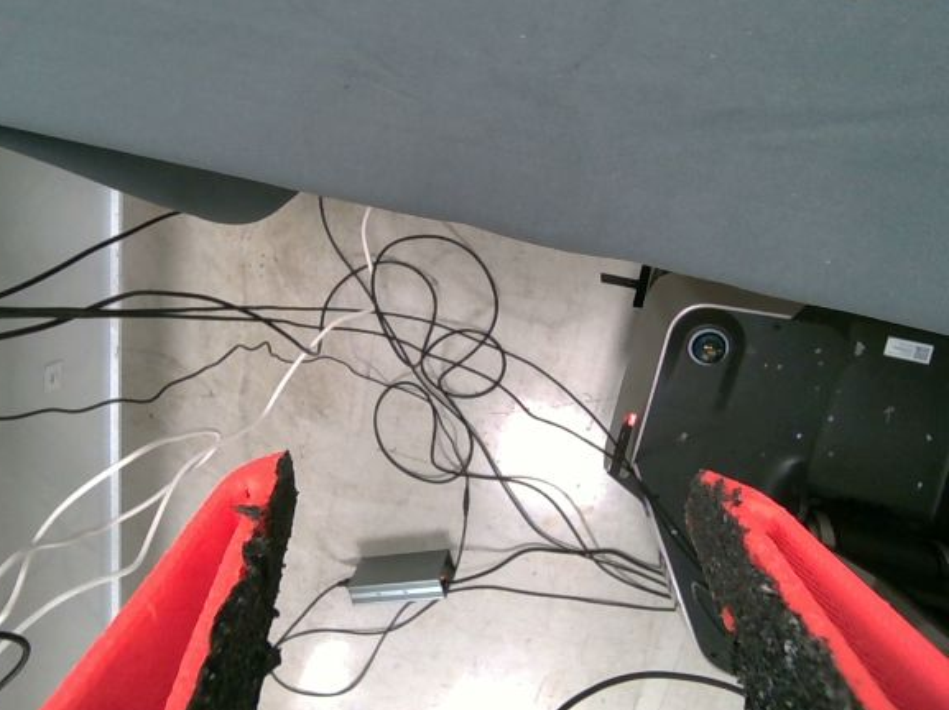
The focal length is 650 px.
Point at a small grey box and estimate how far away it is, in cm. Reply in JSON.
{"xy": [416, 574], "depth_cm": 136.8}
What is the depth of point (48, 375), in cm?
89.1
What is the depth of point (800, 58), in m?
0.210
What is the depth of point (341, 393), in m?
1.347
